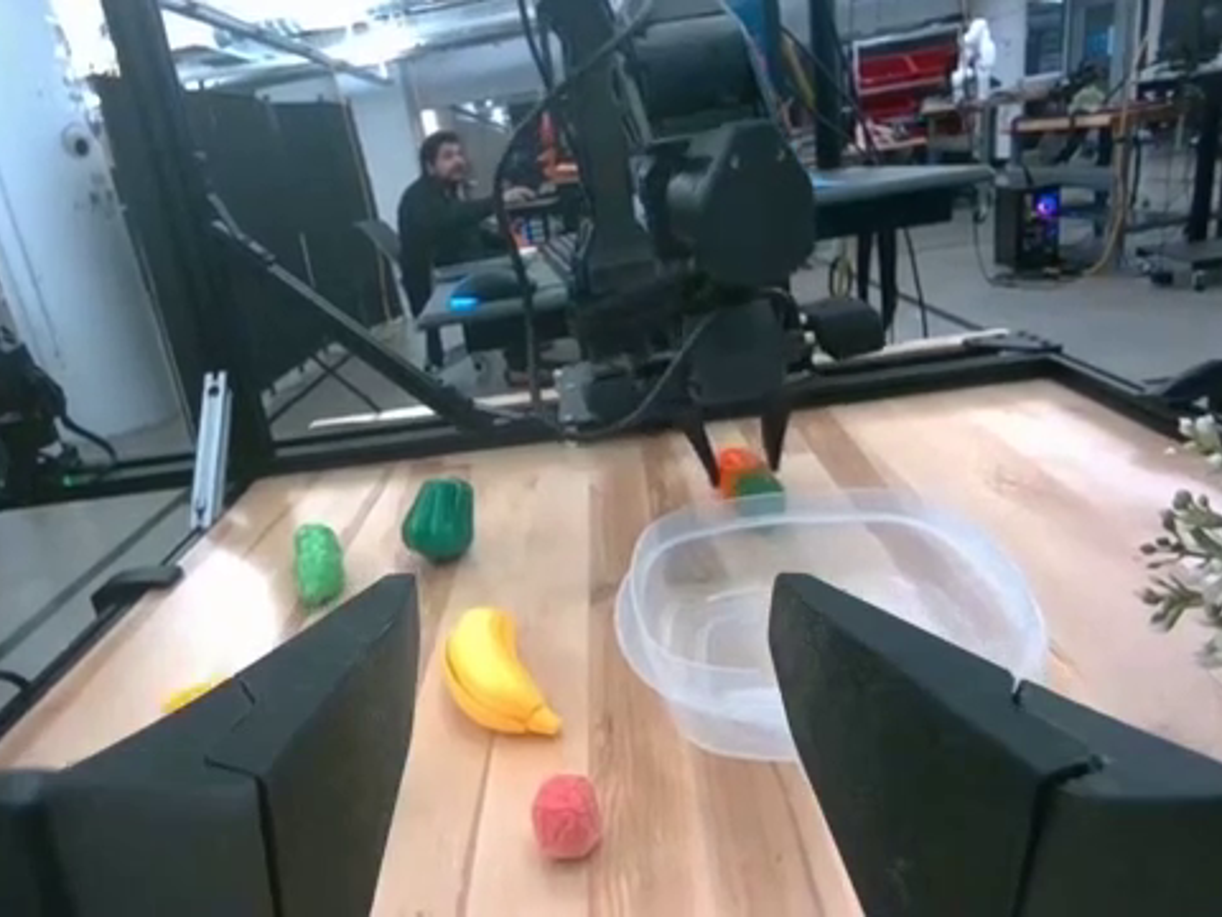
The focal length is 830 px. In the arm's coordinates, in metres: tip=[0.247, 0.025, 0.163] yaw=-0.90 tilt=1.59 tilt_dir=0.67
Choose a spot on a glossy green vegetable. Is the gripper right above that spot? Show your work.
Glossy green vegetable: at (441, 510)
Where the gripper would land: below the image
Error right in the image: about -0.084 m
Error up in the image: about 0.411 m
Image right, in the arm's axes = (cos(yaw), sin(yaw)) = (cos(-0.90), sin(-0.90)) = (0.622, -0.783)
Image up, in the arm's axes = (-sin(yaw), cos(yaw)) = (0.783, 0.622)
Move = error right * image right + error up * image up = -0.084 * (0.622, -0.783) + 0.411 * (0.783, 0.622) = (0.270, 0.321) m
New position = tip + move = (0.247, 0.025) + (0.270, 0.321) = (0.517, 0.346) m
Distance to move = sqrt(0.270^2 + 0.321^2) = 0.419 m
Lined up (within 0.02 m)? 0.419 >= 0.02, so no
